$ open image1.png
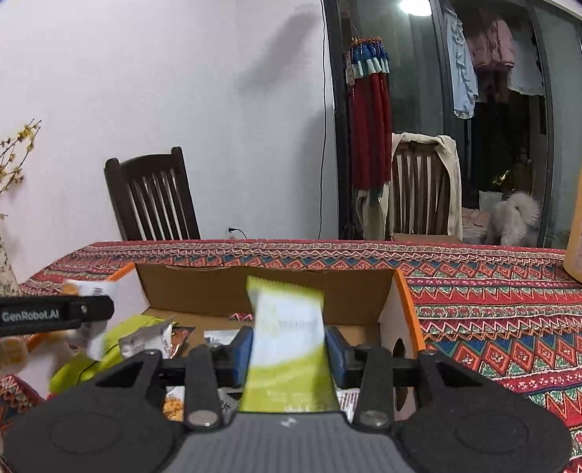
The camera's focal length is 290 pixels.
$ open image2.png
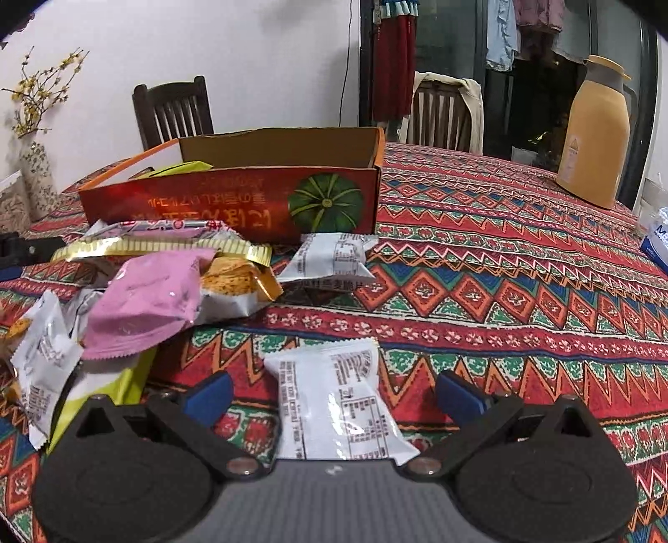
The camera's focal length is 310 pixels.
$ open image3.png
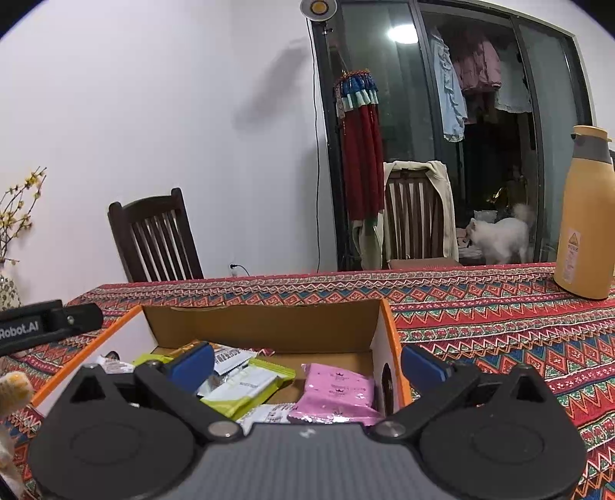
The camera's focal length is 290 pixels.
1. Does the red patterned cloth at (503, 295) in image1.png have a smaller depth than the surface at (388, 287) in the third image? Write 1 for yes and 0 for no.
1
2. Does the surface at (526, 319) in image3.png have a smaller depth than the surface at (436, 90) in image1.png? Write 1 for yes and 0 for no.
1
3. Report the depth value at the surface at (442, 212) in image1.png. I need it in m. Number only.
1.40
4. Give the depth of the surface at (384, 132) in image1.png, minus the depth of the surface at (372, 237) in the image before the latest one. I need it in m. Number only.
1.03
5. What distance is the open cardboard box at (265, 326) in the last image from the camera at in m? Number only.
0.33
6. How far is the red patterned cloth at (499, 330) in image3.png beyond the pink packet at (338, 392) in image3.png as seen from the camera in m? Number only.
0.10
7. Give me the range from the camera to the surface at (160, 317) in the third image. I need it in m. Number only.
0.36
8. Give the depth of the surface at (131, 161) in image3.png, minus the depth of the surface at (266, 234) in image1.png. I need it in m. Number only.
-1.14
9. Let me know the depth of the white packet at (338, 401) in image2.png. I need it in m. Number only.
0.13
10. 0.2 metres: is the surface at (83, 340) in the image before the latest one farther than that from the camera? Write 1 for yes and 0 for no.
0
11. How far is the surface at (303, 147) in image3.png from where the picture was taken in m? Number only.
1.68
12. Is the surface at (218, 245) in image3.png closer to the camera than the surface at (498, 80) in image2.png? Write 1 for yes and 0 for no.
1
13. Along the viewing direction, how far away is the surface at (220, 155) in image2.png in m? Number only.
0.43
